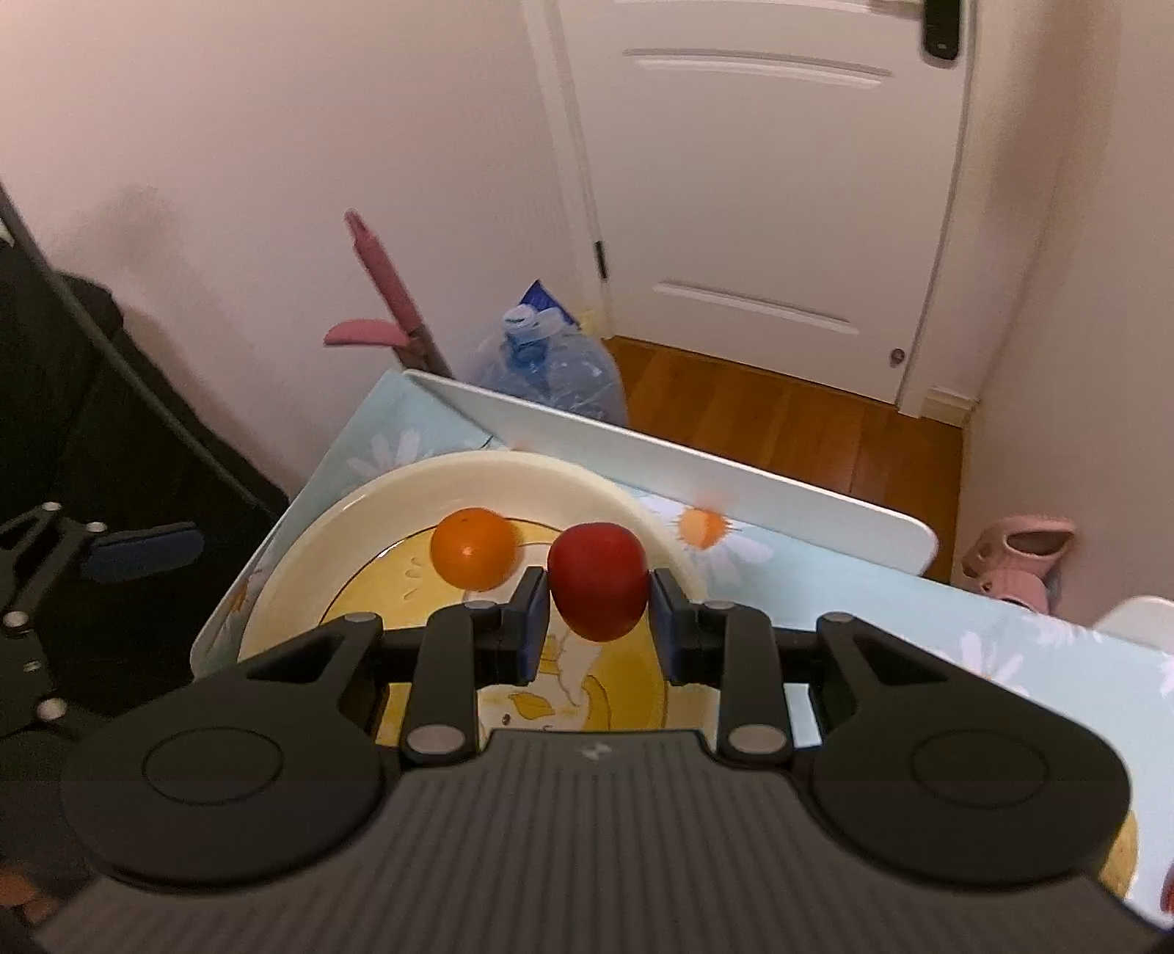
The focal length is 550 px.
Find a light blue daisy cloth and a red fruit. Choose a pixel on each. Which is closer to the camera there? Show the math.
Light blue daisy cloth: at (991, 646), depth ≈ 17.7 cm
Red fruit: at (599, 591), depth ≈ 13.3 cm
Depths: 13.3 < 17.7
Closer: red fruit
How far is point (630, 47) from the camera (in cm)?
81.9
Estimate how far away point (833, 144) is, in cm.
79.7
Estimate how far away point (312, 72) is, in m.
0.537
